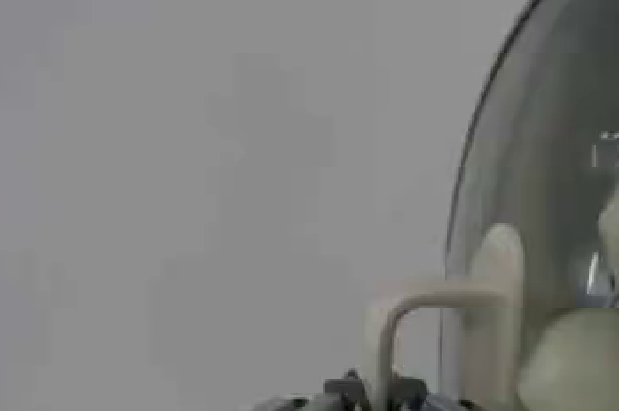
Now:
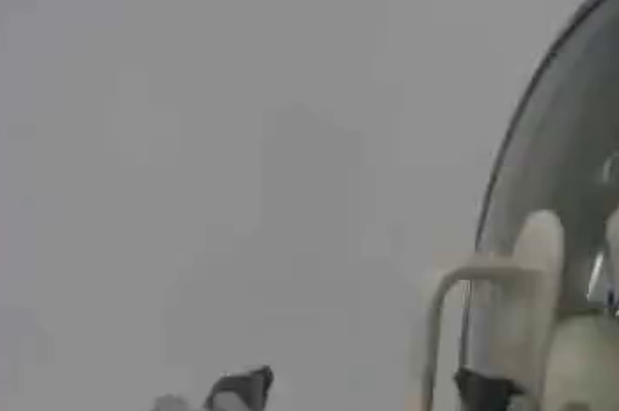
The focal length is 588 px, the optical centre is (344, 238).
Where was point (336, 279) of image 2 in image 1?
[343, 253]
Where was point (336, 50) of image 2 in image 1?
[321, 2]
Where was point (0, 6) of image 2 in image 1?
out of view
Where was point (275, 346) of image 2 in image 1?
[285, 329]
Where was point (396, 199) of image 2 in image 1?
[401, 162]
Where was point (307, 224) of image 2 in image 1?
[307, 197]
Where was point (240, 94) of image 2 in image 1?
[220, 62]
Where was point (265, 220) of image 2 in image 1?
[261, 197]
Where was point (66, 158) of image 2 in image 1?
[41, 149]
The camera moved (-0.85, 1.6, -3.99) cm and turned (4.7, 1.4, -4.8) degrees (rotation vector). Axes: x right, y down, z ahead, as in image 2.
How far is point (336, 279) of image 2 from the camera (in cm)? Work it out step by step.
In image 1: (343, 253)
Lens distortion: small
With the camera's turn undone = (343, 253) rotated by (-4.7, -1.4, 4.8) degrees = (325, 301)
Disparity in y = 301 - 279 = 22 px
Pixels from centre = 301 - 238 = 63 px
Depth = (focal length * move down - pixels from centre * move ahead) / disparity = (588 * 1.6 - 63 * (-3.99)) / 22 = (940.8 - (-251.37)) / 22 = 1192.17 / 22 = 54.2 cm
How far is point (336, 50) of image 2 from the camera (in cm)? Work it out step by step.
In image 1: (321, 2)
Lens distortion: small
With the camera's turn undone = (321, 2) rotated by (-4.7, -1.4, 4.8) degrees = (325, 54)
Disparity in x = 325 - 336 = -11 px
Pixels from centre = 325 - 344 = -19 px
Depth = (focal length * move right - pixels from centre * move ahead) / disparity = (588 * (-0.85) - (-19) * (-3.99)) / (-11) = (-499.8 - 75.81) / (-11) = -575.61 / (-11) = 52.3 cm
